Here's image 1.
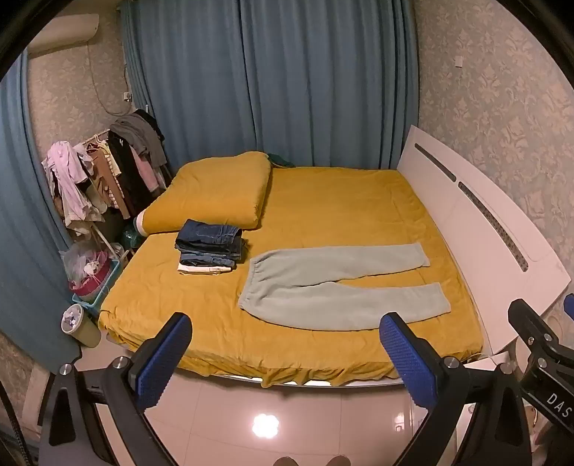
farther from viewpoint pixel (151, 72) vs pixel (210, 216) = Pixel (151, 72).
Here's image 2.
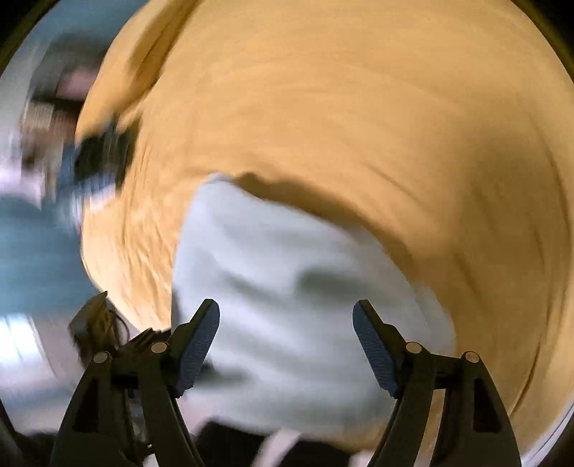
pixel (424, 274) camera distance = 0.20 m.
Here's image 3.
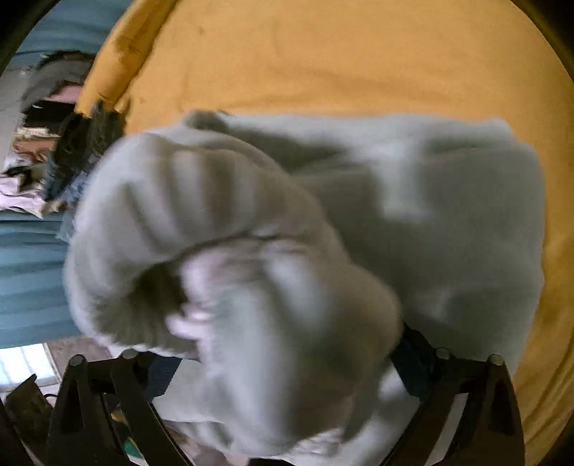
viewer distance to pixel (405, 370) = 0.08 m.
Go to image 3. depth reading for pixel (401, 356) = 0.08 m.
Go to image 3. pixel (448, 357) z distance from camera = 0.06 m.
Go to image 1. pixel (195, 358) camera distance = 0.74 m.
